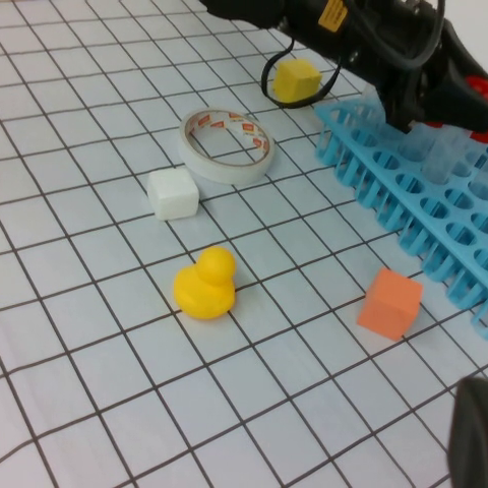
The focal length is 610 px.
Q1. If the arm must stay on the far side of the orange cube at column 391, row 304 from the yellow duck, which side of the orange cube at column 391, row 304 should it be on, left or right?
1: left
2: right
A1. 2

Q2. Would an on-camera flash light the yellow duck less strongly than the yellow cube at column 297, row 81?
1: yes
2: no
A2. 2

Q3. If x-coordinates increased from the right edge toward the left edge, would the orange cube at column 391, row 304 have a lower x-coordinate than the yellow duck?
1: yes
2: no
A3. 1

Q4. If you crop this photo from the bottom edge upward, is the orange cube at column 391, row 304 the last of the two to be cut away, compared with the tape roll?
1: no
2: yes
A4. 1

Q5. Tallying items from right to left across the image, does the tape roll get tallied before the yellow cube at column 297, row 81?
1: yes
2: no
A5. 2

